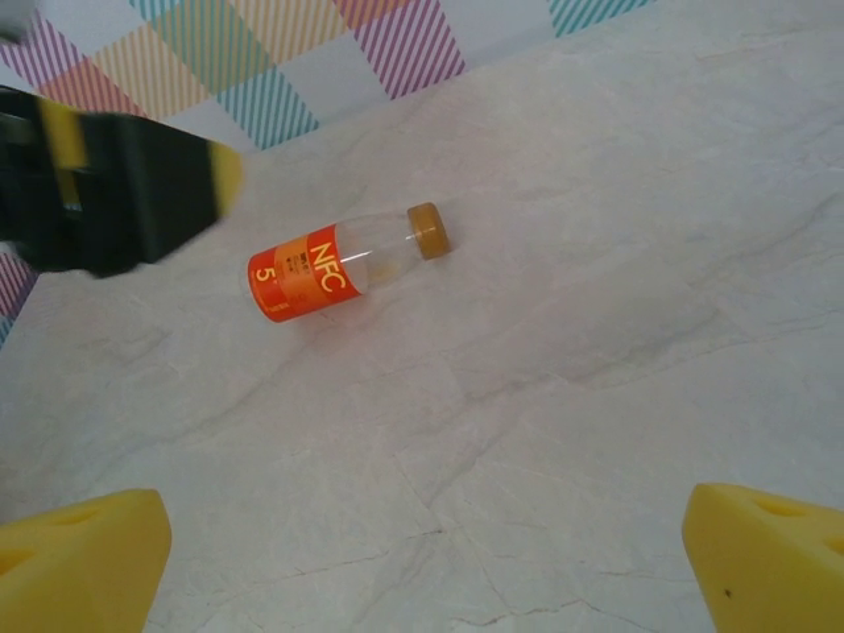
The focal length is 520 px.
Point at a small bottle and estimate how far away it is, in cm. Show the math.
Location: (323, 269)
Edge pixels: (253, 295), (442, 223)
Size in pixels = sqrt((442 - 253)^2 + (295 - 223)^2) = 202 px
Real size: about 15.0 cm
Distance from the camera = focal length * real size / size in pixels = 520 * 15.0 / 202 = 38.6 cm
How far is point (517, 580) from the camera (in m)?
0.268
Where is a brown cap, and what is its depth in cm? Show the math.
Location: (431, 238)
Edge pixels: (420, 204), (437, 256)
Size in pixels = sqrt((437 - 420)^2 + (256 - 204)^2) = 55 px
Real size: about 3.9 cm
Distance from the camera = focal length * real size / size in pixels = 520 * 3.9 / 55 = 36.9 cm
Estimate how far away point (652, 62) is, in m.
0.405
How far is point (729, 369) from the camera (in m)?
0.273
